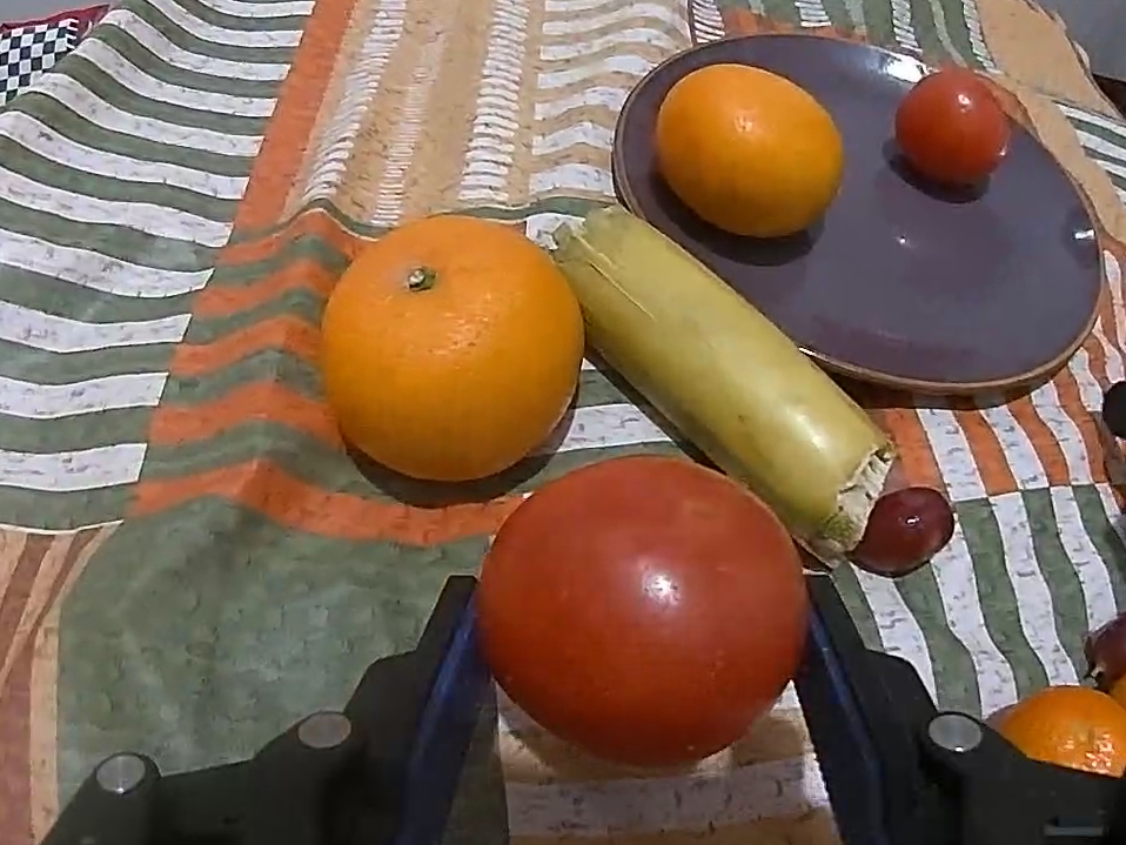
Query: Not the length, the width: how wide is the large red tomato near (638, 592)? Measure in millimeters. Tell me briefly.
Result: About 46 mm across.
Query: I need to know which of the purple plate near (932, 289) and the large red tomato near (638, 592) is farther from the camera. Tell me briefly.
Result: The purple plate is more distant.
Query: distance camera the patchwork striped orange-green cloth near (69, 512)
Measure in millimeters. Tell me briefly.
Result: Roughly 151 mm from the viewpoint.
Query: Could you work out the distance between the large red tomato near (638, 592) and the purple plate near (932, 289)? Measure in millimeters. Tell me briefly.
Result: The distance is about 188 mm.
